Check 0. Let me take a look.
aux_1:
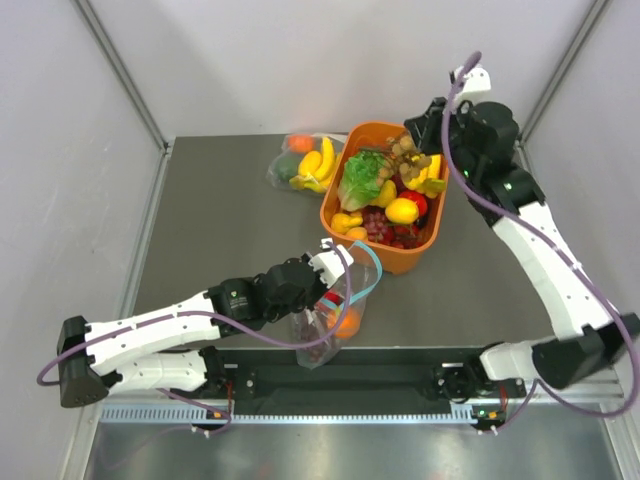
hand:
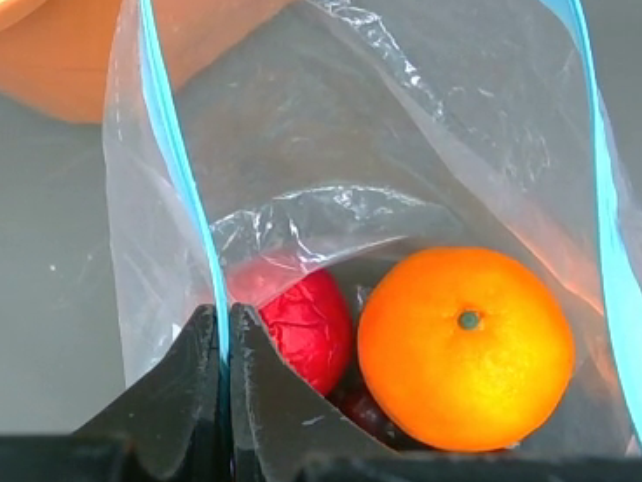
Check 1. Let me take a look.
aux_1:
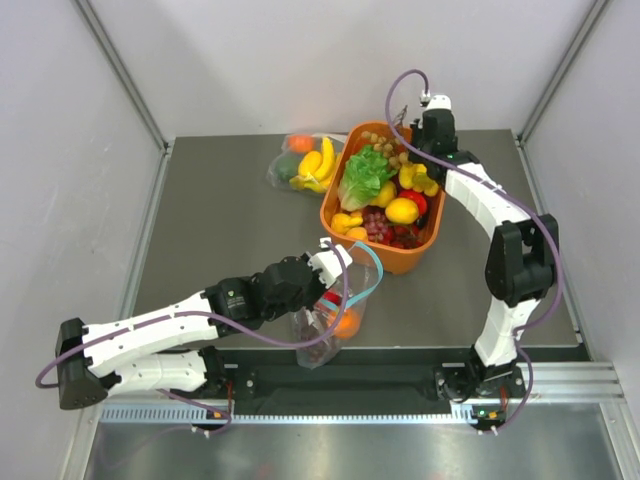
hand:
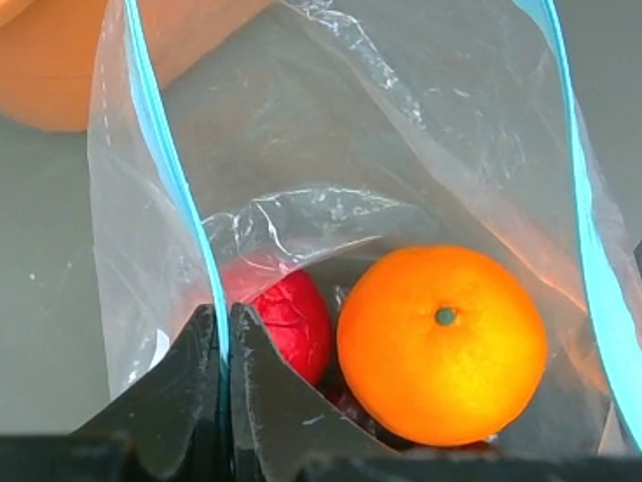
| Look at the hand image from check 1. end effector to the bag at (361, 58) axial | 0.200 metres |
